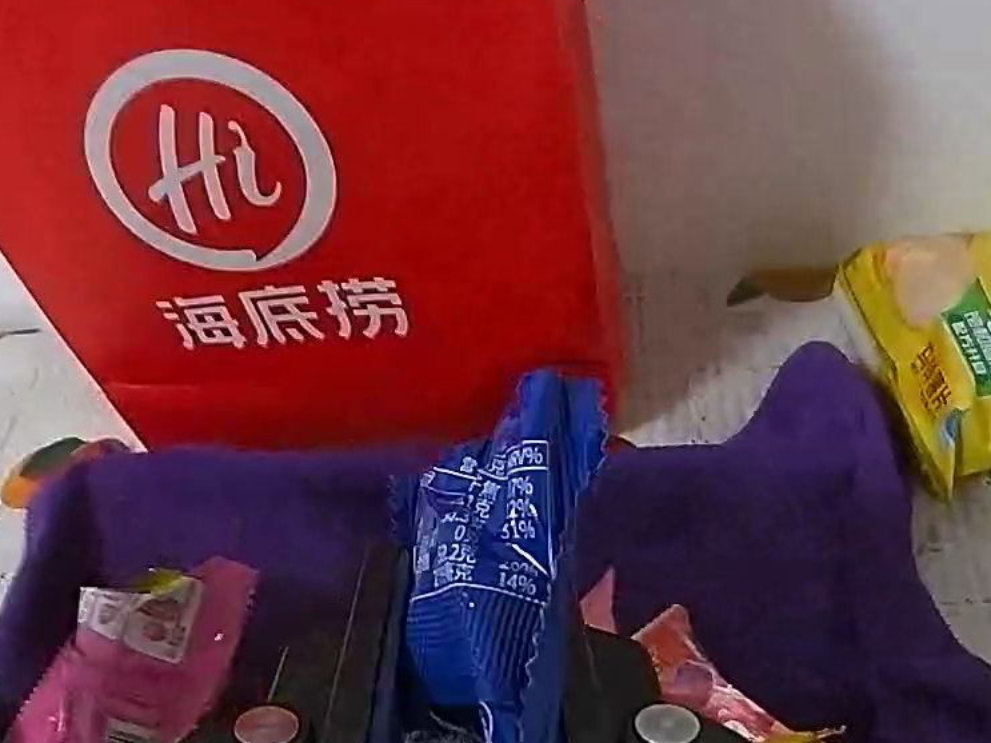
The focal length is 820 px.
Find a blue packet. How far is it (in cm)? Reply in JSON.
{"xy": [490, 615], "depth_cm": 8.7}
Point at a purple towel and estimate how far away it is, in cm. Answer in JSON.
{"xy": [779, 531], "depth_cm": 26.8}
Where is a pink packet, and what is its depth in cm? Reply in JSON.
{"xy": [142, 670], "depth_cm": 22.2}
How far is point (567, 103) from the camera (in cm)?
21.8
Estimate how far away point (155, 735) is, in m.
0.215
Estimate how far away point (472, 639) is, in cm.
8.6
